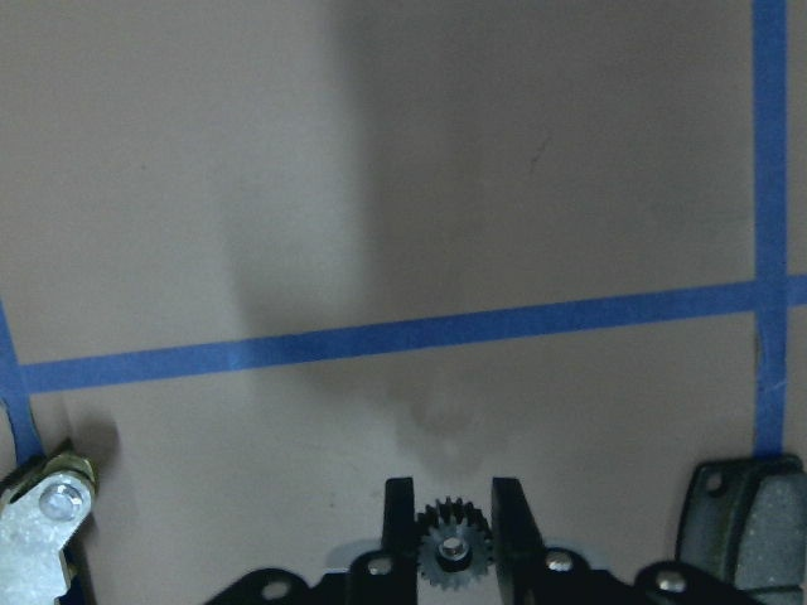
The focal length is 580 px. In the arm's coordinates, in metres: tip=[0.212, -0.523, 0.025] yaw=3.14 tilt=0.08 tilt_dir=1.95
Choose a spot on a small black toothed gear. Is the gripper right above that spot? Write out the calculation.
Small black toothed gear: at (455, 555)
Spot straight below the gripper: (452, 514)
Offset right in the picture: about 0.000 m
Offset up in the picture: about -0.008 m
Picture right, in the arm's axes = (cos(yaw), sin(yaw)) = (cos(3.14), sin(3.14)) = (-1.000, 0.002)
Picture up, in the arm's axes = (-sin(yaw), cos(yaw)) = (-0.002, -1.000)
Move = offset right * picture right + offset up * picture up = 0.000 * (-1.000, 0.002) + (-0.008) * (-0.002, -1.000) = (0.000, 0.008) m
Target = tip + move = (0.212, -0.523) + (0.000, 0.008) = (0.212, -0.515) m
Distance to move = sqrt(0.000^2 + 0.008^2) = 0.008 m
Lined up (within 0.02 m)? 0.008 < 0.02, so yes
